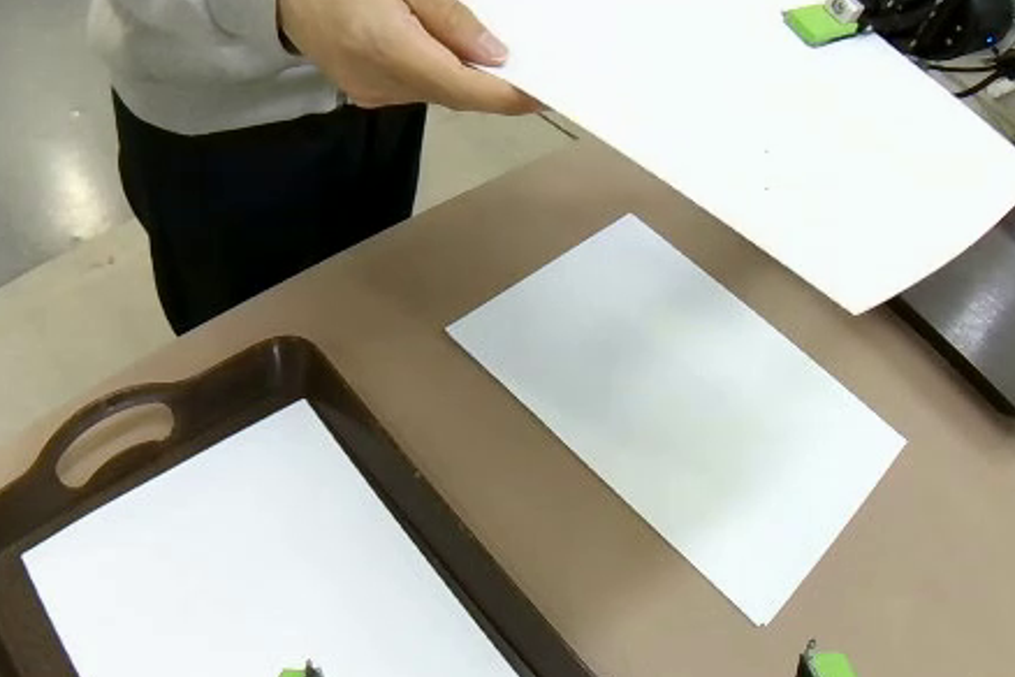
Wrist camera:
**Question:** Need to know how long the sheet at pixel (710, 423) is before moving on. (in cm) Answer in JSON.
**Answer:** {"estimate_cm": 29.7}

